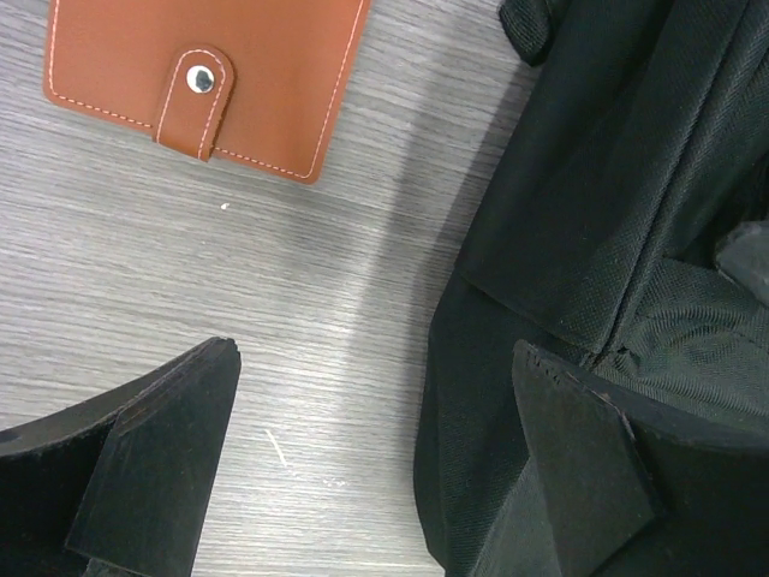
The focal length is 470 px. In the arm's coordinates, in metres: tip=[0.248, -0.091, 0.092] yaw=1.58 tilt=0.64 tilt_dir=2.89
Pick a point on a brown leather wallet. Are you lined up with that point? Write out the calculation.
Brown leather wallet: at (238, 81)
Spot straight below the gripper: (344, 286)
Offset right in the picture: about -0.041 m
Offset up in the picture: about 0.087 m
Picture right, in the arm's axes = (cos(yaw), sin(yaw)) = (cos(1.58), sin(1.58)) = (-0.009, 1.000)
Picture up, in the arm's axes = (-sin(yaw), cos(yaw)) = (-1.000, -0.009)
Move = offset right * picture right + offset up * picture up = -0.041 * (-0.009, 1.000) + 0.087 * (-1.000, -0.009) = (-0.087, -0.042) m
Target = tip + move = (0.248, -0.091) + (-0.087, -0.042) = (0.161, -0.133) m
Distance to move = sqrt((-0.087)^2 + (-0.042)^2) = 0.097 m
Lined up (within 0.02 m)? 0.097 >= 0.02, so no
